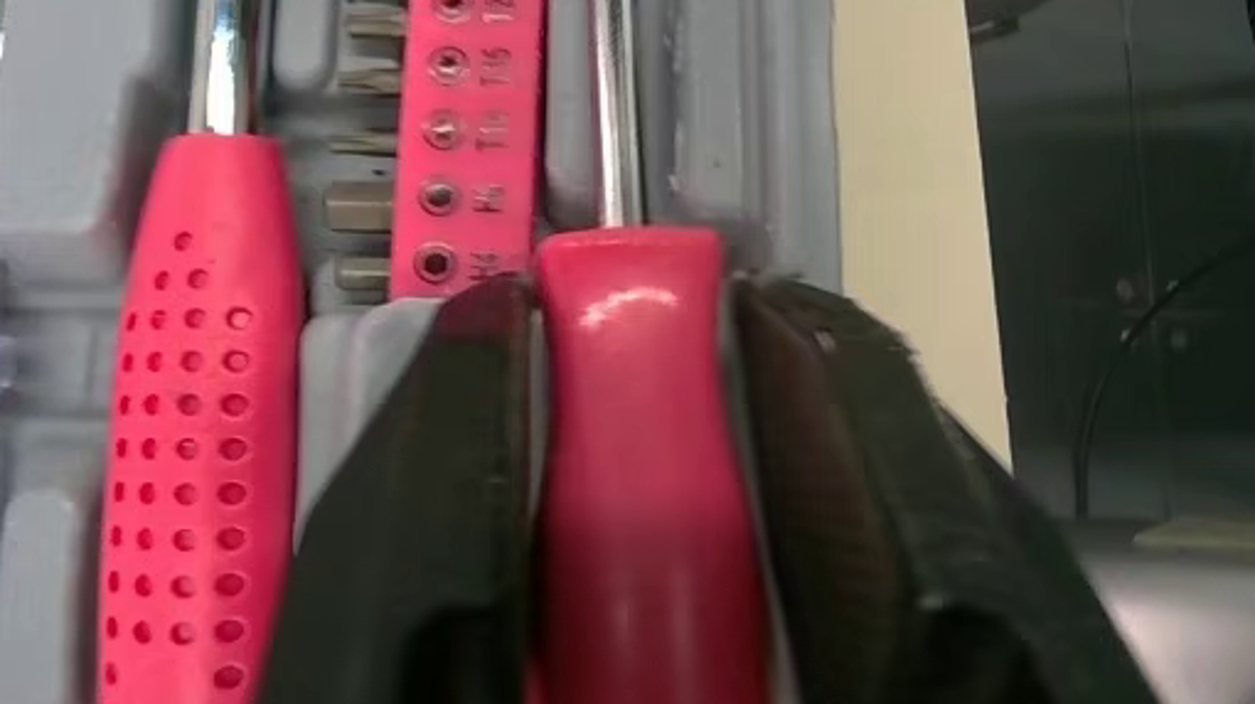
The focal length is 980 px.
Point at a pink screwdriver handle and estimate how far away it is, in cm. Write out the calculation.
Pixel: (200, 464)
Edges: (110, 461), (294, 475)
Size in the image = √((294 − 110)² + (475 − 461)²) = 185 px
Actual size ≈ 2.0 cm
Distance = focal length × actual size ÷ size in the image = 980 × 2.0 ÷ 185 = 10.6 cm
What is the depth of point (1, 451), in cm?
11.2
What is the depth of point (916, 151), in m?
0.127
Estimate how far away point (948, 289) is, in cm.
12.5
